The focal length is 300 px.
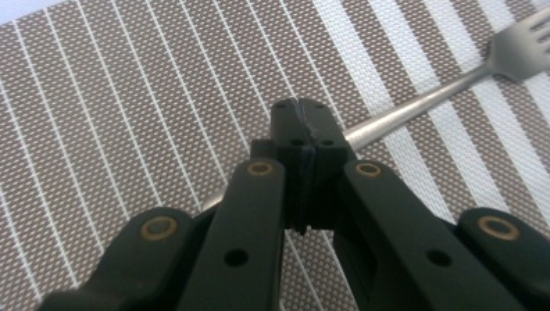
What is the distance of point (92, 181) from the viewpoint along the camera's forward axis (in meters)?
0.108

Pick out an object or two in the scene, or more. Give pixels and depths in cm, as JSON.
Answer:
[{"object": "fork", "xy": [427, 102], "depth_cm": 11.9}]

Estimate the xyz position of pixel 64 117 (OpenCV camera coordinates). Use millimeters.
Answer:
(-78, -14, 111)

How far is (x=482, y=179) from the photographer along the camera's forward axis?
0.116 meters

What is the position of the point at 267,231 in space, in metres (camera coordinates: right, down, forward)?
(-0.001, 0.015, 0.059)

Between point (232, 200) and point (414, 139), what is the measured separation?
8.3 cm

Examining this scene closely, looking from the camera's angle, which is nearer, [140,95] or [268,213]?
[268,213]

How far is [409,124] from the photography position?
118 millimetres

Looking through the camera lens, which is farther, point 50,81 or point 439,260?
point 50,81

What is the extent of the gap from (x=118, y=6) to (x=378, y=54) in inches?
4.14

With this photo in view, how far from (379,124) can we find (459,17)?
0.060 m

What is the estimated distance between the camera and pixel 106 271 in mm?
53

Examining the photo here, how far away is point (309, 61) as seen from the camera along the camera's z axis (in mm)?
119

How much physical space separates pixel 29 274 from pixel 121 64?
0.080 m

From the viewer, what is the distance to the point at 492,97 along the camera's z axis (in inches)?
4.78

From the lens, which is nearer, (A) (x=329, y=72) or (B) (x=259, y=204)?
(B) (x=259, y=204)

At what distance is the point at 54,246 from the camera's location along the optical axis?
0.343ft

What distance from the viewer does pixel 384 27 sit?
4.84 inches
